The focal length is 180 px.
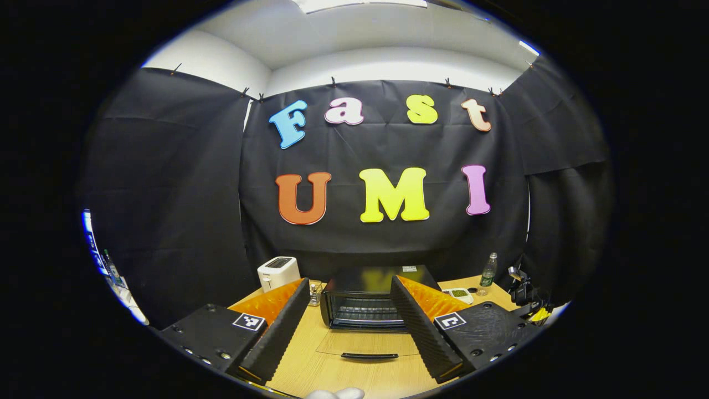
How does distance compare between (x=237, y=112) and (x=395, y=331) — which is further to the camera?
(x=237, y=112)

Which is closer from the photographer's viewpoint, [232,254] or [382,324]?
[382,324]

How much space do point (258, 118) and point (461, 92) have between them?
138.3cm

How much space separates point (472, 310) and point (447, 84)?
1363 millimetres

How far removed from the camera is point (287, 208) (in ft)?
2.910

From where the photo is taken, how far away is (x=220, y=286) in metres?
0.653

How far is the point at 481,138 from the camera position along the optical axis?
75.4 cm

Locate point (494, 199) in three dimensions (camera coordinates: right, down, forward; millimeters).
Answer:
(778, -25, 729)

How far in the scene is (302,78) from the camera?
3.209 feet

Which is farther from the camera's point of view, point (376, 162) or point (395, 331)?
point (376, 162)

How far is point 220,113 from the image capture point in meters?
0.697

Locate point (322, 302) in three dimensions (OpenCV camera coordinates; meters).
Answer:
(-0.084, 0.313, 0.418)

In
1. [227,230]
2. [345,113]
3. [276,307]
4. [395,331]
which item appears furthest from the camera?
[345,113]

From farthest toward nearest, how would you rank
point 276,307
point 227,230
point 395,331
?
point 227,230
point 395,331
point 276,307

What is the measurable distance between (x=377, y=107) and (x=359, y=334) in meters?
1.184

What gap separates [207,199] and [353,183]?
770 millimetres

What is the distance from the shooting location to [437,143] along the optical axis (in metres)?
0.808

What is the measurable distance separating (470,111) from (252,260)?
5.577ft

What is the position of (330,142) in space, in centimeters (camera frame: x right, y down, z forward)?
(-11.7, -37.8, 89.7)

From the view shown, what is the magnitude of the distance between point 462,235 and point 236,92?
5.577 feet

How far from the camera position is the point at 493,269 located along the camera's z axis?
0.456 meters

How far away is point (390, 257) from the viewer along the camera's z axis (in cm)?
79.1

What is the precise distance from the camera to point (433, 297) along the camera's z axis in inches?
3.81
